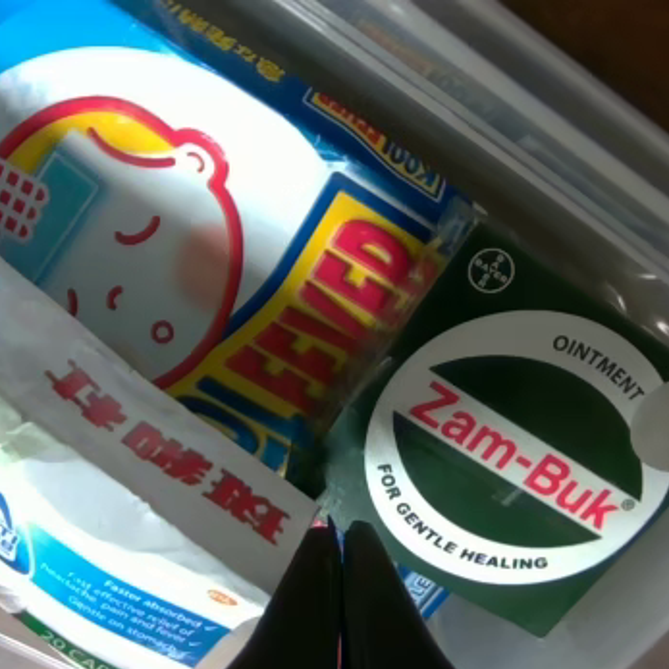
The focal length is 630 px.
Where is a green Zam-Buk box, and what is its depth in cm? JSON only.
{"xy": [531, 430], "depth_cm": 11.4}
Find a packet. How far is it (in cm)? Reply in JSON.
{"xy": [222, 230], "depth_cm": 12.5}
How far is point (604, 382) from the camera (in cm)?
11.1
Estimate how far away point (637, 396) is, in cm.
11.2
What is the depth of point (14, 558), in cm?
8.9
